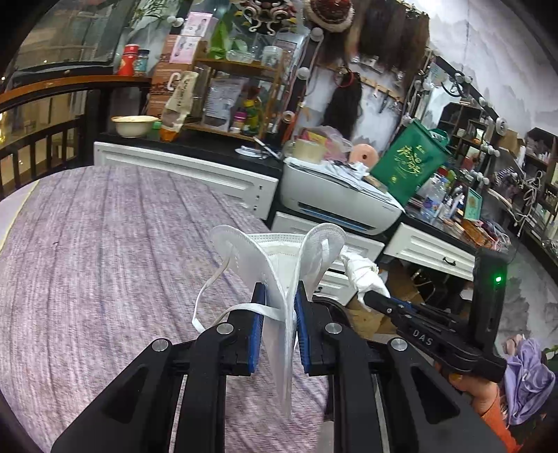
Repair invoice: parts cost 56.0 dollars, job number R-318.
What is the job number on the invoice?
R-318
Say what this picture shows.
A black gripper with white fingers is held out in front of a large woven-looking surface in a cluttered room.
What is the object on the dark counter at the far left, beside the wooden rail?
It is a pale bowl.
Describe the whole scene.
A black gripper with pale, curved fingers reaches in from the bottom, over a large purplish-grey surface with a woven look. Behind it are white drawers, dark counters and crowded shelves, with dark hair-like bundles hanging on the wall. Part of a person's hand and orange sleeve shows at the lower right.
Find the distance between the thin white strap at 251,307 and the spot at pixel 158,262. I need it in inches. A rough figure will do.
9 inches
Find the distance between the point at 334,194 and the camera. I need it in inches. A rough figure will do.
24 inches
